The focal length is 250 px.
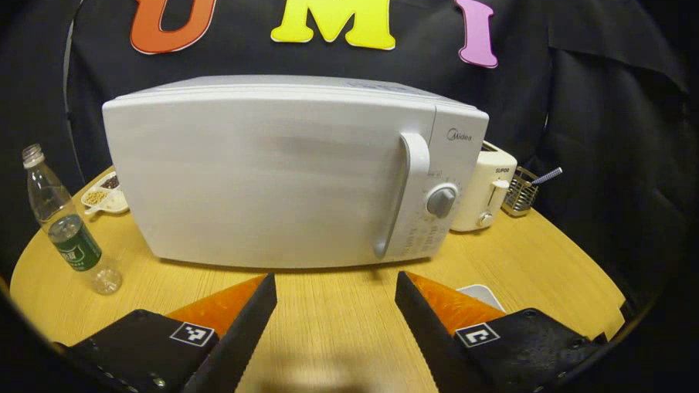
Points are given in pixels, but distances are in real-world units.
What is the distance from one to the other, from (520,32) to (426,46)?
423 mm

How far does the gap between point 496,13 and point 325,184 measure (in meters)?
0.90

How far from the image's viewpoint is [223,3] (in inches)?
14.71

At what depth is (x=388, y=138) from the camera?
20.3cm

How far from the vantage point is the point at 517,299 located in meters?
0.26

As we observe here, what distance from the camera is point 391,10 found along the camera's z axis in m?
0.49

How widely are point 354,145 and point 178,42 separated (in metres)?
0.62

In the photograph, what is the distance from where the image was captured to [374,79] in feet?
1.92

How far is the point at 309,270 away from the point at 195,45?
641mm

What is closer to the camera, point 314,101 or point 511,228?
point 314,101

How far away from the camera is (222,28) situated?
1.368ft

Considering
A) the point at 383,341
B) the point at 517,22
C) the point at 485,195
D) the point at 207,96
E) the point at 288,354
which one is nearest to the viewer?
the point at 207,96

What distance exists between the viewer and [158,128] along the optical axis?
5.97 inches

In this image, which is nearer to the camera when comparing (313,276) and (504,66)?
(313,276)

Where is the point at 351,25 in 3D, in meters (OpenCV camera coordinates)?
(0.008, -0.502, 0.495)

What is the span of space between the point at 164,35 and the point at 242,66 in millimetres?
271

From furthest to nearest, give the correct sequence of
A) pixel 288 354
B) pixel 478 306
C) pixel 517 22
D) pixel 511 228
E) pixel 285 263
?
1. pixel 517 22
2. pixel 511 228
3. pixel 285 263
4. pixel 288 354
5. pixel 478 306

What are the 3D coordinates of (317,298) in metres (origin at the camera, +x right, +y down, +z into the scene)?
(-0.036, 0.134, 0.261)

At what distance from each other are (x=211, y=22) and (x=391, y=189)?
0.64 m

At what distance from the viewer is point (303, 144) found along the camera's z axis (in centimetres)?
19.1

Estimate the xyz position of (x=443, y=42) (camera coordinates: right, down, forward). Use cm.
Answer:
(28.6, -50.6, 55.3)

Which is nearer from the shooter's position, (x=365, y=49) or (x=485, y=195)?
(x=485, y=195)

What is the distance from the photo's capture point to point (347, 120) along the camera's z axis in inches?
7.30
